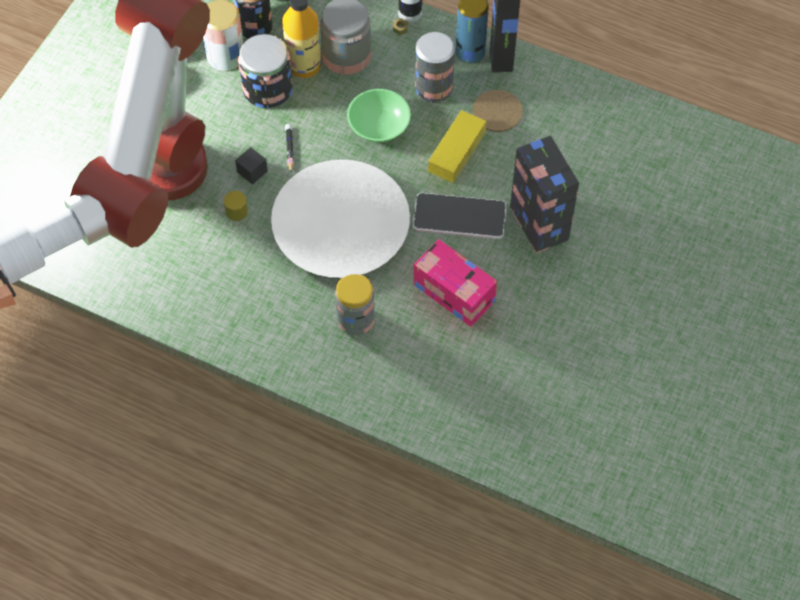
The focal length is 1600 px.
Prompt: Before I do anything, I need to know how wide the jar seen at (355, 304) is.
Response: 0.2 feet

Prompt: From this vantage point, how far off is the bottle seen at (302, 39)?
Response: 9.0 feet

Prompt: What's the depth of the jar seen at (355, 304) in this frame?
Response: 8.2 feet

Prompt: Give me the range from the camera to the can seen at (471, 30).
Response: 9.1 feet

